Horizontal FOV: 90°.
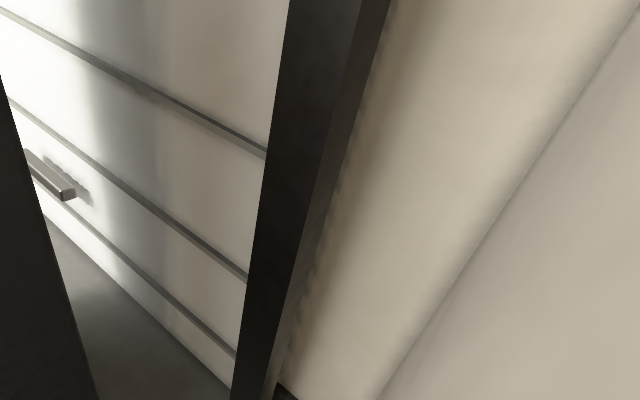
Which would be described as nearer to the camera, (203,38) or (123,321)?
(203,38)

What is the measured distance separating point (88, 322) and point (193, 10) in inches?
46.93

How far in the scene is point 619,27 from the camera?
351mm

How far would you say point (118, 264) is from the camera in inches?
50.24

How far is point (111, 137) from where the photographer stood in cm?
93.3

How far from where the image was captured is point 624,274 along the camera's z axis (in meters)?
0.109

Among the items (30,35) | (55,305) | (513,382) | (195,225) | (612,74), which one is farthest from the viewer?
(30,35)

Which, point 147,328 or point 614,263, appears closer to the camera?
point 614,263

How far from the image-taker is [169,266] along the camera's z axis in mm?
1033

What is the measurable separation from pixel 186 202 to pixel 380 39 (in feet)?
2.024

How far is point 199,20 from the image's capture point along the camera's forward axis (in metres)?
0.592

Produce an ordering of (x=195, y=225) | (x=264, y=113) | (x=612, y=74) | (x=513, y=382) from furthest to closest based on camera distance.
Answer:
(x=195, y=225) > (x=264, y=113) > (x=612, y=74) > (x=513, y=382)

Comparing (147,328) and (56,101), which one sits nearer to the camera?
(56,101)

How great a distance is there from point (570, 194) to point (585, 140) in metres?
0.069

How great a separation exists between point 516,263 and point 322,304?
0.596 m

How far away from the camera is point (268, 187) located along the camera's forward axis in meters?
0.552

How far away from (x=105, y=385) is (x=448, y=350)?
3.933 feet

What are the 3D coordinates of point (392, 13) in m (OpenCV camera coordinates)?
(0.105, -0.271, 0.468)

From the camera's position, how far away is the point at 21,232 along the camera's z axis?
53.4cm

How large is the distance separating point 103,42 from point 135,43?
137 mm

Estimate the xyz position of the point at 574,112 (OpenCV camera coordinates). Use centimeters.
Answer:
(27.9, -9.6, 35.2)

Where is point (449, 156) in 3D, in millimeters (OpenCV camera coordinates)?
(200, -67, 497)

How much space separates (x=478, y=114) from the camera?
45.5cm
